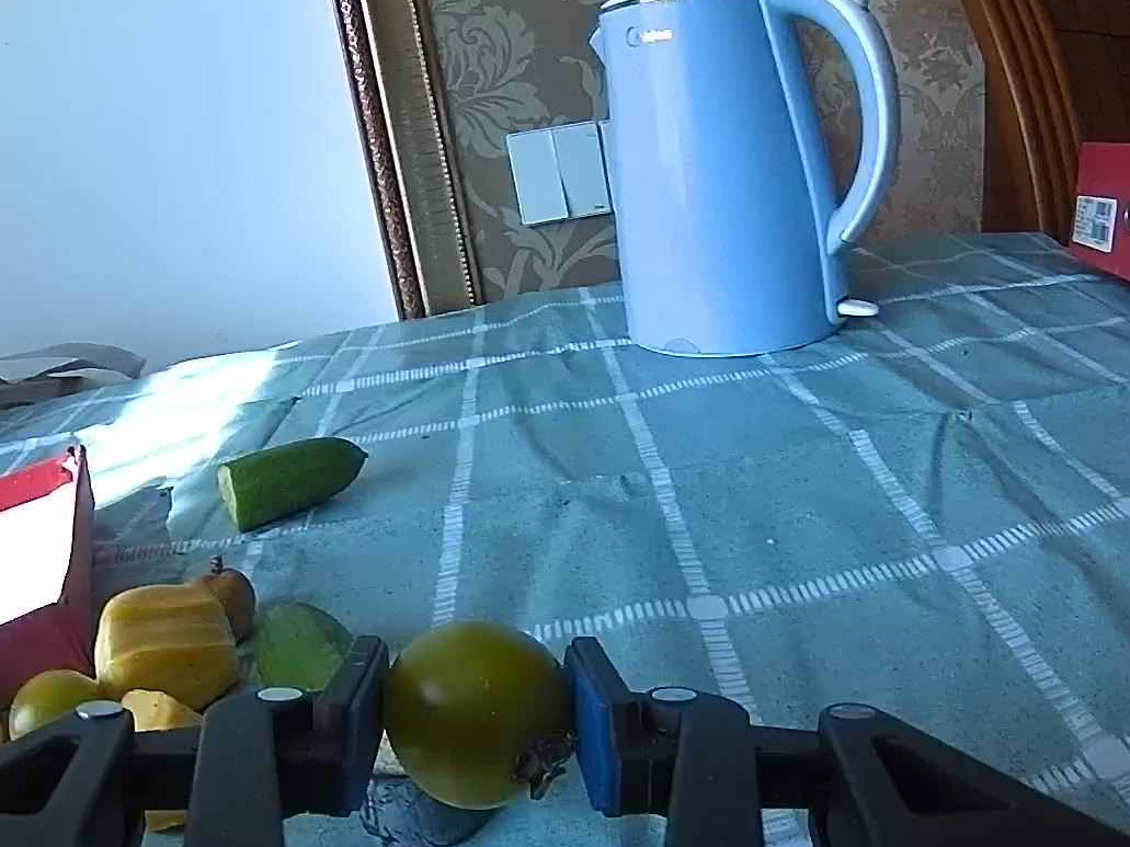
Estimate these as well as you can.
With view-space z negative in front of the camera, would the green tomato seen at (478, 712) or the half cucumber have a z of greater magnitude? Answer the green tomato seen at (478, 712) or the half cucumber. The half cucumber
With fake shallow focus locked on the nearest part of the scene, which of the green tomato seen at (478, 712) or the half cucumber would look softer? The half cucumber
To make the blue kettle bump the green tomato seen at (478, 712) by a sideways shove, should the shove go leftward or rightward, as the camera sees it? Leftward
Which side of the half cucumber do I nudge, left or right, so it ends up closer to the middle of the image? Left
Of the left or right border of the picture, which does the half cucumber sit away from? Right
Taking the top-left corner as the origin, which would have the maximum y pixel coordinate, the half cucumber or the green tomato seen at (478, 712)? The green tomato
